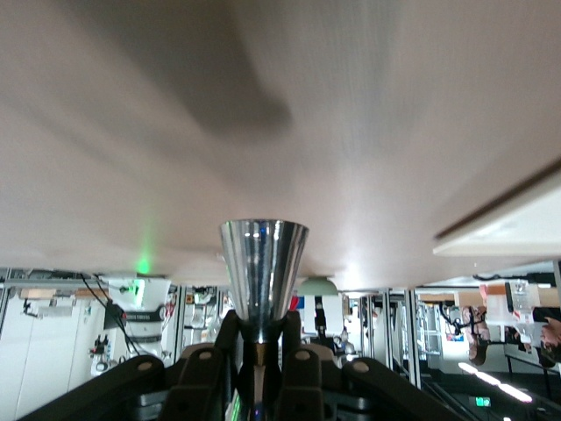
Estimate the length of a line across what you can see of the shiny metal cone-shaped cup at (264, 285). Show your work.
Real size: about 5.1 cm
Edges: (264, 220), (264, 341)
Size in the image = 341 - 220 = 121 px
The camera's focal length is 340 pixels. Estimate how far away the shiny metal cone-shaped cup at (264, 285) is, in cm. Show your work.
Depth = focal length * real size / size in the image = 340 * 5.1 / 121 = 14.3 cm
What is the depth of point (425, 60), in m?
0.105
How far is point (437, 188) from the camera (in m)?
0.222
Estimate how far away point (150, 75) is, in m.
0.114
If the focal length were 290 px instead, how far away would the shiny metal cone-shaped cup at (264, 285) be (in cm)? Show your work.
Depth = focal length * real size / size in the image = 290 * 5.1 / 121 = 12.2 cm
